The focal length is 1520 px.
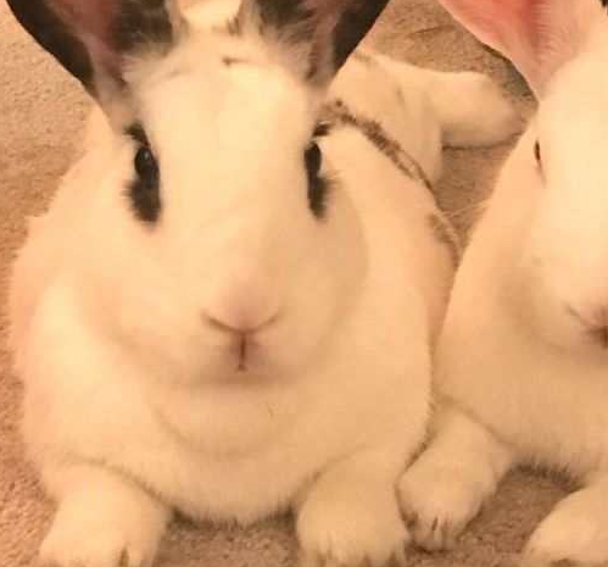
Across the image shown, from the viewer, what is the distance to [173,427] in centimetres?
112

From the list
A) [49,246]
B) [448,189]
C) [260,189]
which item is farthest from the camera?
[448,189]

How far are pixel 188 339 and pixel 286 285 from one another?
7 cm

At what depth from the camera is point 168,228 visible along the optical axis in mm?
1001

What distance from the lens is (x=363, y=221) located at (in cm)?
126

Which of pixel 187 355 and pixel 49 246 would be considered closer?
pixel 187 355

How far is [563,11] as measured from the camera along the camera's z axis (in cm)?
111

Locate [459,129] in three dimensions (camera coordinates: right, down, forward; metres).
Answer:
(0.19, -0.19, 1.87)

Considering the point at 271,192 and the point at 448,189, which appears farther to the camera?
the point at 448,189

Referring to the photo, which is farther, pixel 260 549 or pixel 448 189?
pixel 448 189

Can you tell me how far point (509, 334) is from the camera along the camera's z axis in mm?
1177

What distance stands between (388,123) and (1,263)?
43 centimetres

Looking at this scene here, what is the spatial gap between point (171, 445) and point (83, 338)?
0.33 feet

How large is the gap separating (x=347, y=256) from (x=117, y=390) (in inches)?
7.6

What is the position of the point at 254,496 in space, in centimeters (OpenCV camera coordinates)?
(-4, 16, 115)

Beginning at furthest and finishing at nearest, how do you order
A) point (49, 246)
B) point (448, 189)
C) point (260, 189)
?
1. point (448, 189)
2. point (49, 246)
3. point (260, 189)

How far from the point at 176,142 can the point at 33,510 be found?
36 centimetres

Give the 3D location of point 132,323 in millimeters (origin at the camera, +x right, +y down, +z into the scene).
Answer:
(-114, 26, 1036)

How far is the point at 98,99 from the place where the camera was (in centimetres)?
111

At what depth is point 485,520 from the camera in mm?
1178

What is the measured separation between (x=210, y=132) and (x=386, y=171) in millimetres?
403

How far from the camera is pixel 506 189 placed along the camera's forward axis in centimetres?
121

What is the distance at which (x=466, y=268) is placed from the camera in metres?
1.24
